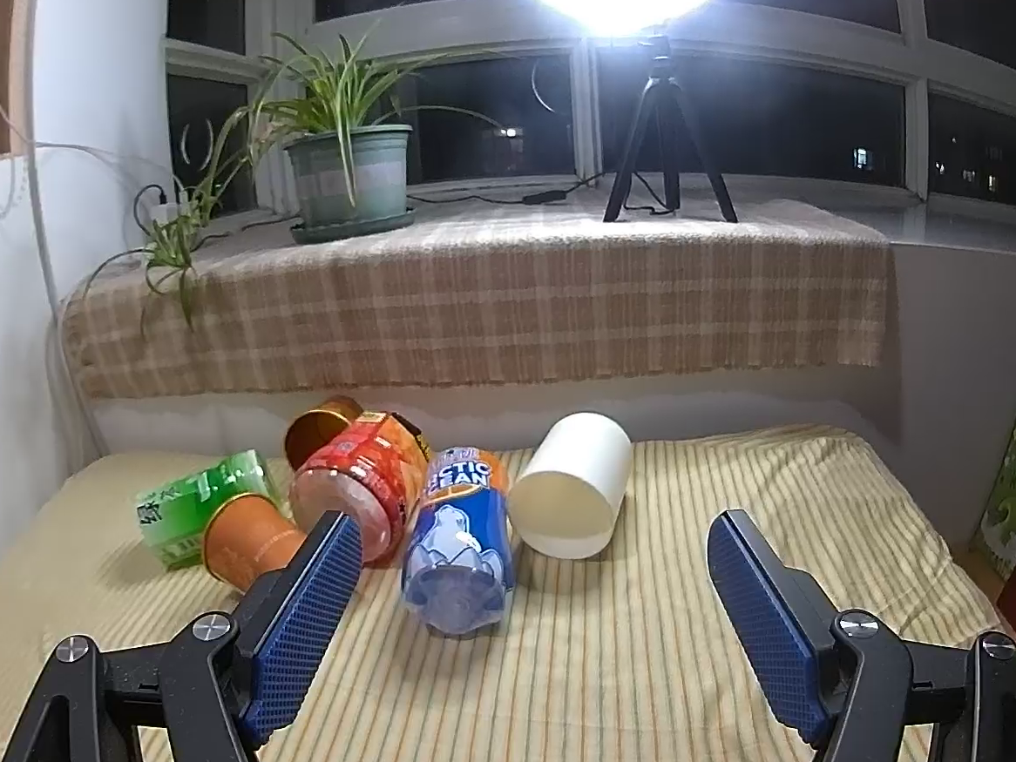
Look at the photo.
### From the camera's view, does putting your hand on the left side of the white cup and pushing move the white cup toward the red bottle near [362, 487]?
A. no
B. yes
A

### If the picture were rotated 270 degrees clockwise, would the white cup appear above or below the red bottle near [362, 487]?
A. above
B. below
A

